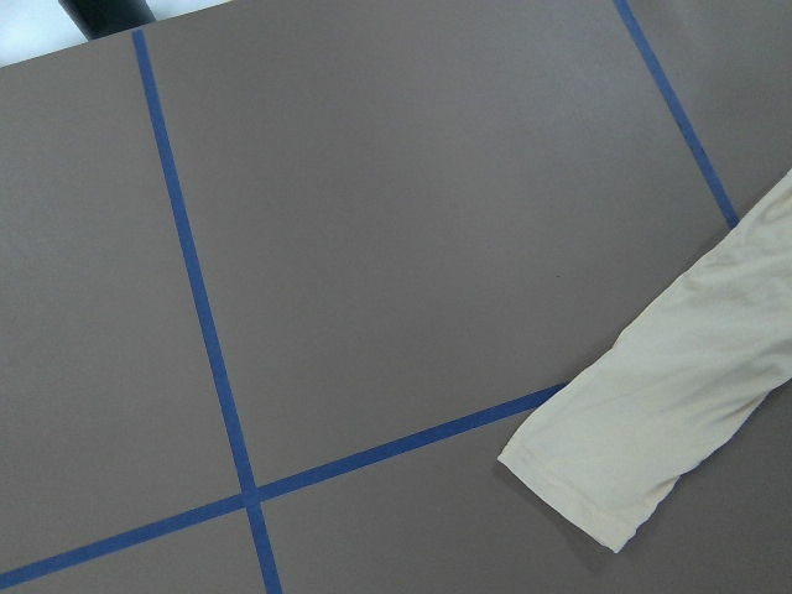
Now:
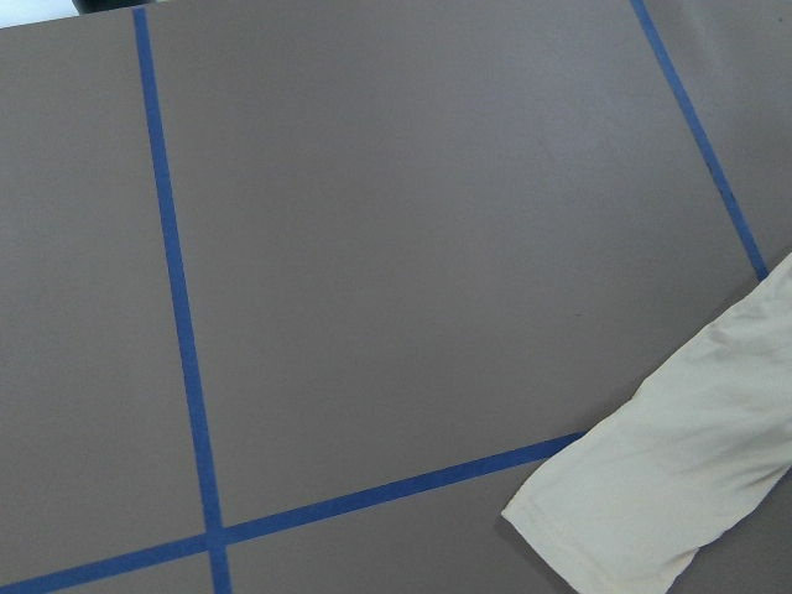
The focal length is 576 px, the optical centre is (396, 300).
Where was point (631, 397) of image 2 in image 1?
[611, 347]
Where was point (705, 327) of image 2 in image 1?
[679, 277]
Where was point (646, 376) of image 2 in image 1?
[624, 327]
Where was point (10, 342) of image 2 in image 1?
[58, 342]
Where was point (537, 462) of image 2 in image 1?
[528, 411]
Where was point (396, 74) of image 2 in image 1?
[377, 66]
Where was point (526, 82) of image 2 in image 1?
[499, 60]
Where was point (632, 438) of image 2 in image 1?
[613, 384]
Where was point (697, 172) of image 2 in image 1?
[667, 131]
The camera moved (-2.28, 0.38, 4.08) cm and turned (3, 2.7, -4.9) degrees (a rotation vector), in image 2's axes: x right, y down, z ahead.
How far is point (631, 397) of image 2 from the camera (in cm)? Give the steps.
In image 1: (611, 347)
Lens distortion: small
Corrected for the turn = (611, 347) rotated by (-3, -2.7, 4.9) degrees = (576, 393)
Disparity in x = 576 − 631 = -55 px
Pixels from centre = 576 − 396 = 180 px
Depth = (focal length × move right − pixels from centre × move ahead) / disparity = (576 × (-2.28) − 180 × 4.08) / (-55) = (-1313.28 − 734.4) / (-55) = -2047.68 / (-55) = 37.2 cm
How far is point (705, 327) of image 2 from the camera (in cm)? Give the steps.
In image 1: (679, 277)
Lens distortion: small
Corrected for the turn = (679, 277) rotated by (-3, -2.7, 4.9) degrees = (646, 330)
Disparity in x = 646 − 705 = -59 px
Pixels from centre = 646 − 396 = 250 px
Depth = (focal length × move right − pixels from centre × move ahead) / disparity = (576 × (-2.28) − 250 × 4.08) / (-59) = (-1313.28 − 1020) / (-59) = -2333.28 / (-59) = 39.5 cm
